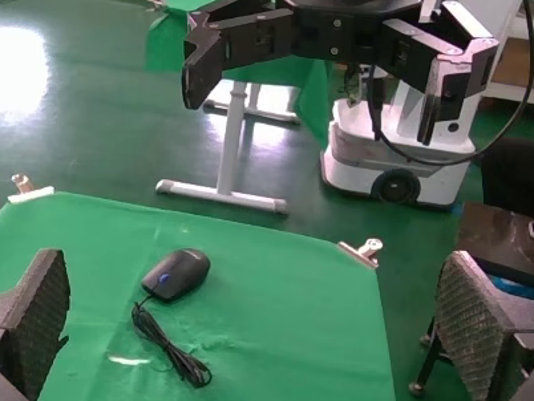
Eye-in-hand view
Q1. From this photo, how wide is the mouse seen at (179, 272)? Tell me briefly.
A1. Best guess: 5.7 centimeters.

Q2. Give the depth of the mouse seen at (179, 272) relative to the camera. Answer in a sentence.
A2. I'd say 75.7 centimeters.

